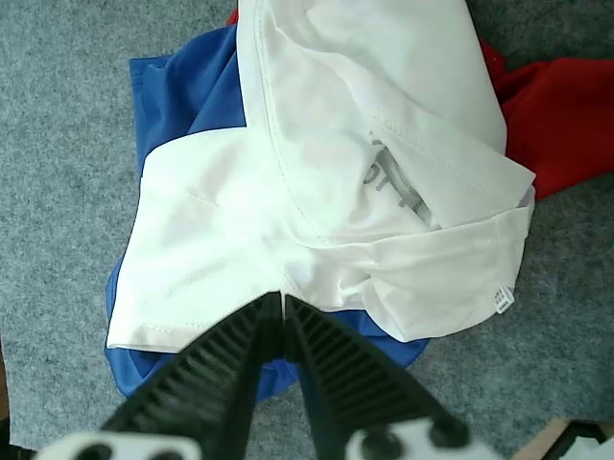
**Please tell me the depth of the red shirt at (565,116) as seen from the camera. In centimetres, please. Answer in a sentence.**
From where the picture was taken, the red shirt at (565,116) is about 20.7 cm away.

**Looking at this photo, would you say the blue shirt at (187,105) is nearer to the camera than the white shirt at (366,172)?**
no

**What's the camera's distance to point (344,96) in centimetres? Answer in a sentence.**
Along the camera's viewing axis, point (344,96) is 22.2 cm out.

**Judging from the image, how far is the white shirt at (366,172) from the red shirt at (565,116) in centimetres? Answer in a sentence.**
A string stretched from the white shirt at (366,172) to the red shirt at (565,116) would measure 9.8 cm.

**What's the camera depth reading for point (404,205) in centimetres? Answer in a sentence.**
The photo places point (404,205) at a depth of 20.7 cm.

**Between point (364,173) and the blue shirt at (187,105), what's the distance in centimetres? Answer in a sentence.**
Measured in 3D, the distance from point (364,173) to the blue shirt at (187,105) is 11.7 cm.

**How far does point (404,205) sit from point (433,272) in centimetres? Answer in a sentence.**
The Euclidean distance from point (433,272) to point (404,205) measures 3.8 cm.

